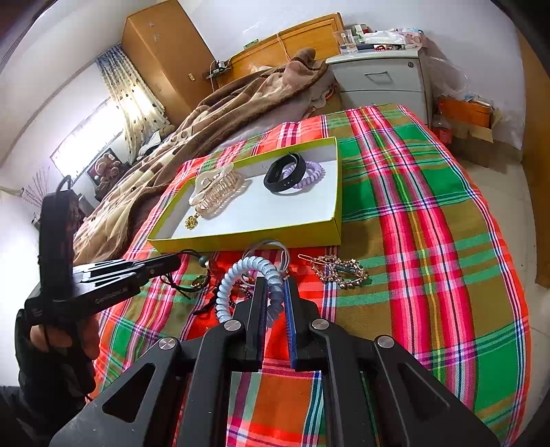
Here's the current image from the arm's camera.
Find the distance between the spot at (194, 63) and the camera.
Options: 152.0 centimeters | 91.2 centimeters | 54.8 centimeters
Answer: 152.0 centimeters
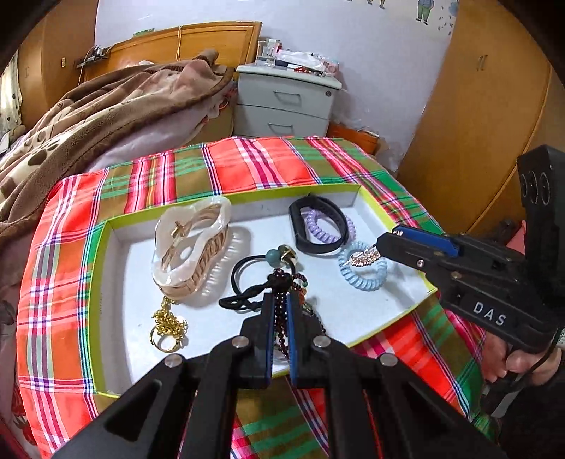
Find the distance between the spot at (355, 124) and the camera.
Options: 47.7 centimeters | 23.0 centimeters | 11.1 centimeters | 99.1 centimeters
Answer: 99.1 centimeters
